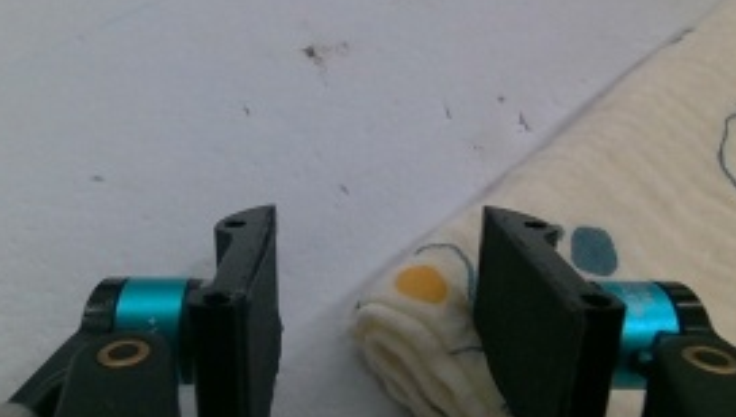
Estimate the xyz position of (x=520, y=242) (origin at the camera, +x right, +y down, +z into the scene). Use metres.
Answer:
(0.022, 0.005, 0.086)

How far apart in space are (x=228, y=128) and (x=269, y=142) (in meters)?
0.010

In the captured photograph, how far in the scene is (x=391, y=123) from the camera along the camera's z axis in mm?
150

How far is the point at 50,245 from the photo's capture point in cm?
11.5

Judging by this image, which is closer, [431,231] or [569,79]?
[431,231]

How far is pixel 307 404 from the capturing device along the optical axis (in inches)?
4.28

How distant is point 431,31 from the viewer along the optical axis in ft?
0.565

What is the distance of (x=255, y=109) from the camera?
0.473 ft

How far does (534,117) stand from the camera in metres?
0.161

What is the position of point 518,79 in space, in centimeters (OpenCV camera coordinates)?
(4.1, -3.6, 16.8)

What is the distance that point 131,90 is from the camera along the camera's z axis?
0.459 feet

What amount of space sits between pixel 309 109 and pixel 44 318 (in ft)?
0.253

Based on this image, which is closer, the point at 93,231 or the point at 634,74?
the point at 93,231

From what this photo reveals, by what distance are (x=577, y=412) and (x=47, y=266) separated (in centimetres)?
9.9

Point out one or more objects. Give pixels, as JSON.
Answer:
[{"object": "cloth", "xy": [723, 215]}]

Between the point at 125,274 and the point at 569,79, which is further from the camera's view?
the point at 569,79

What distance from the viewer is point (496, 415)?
0.088 metres
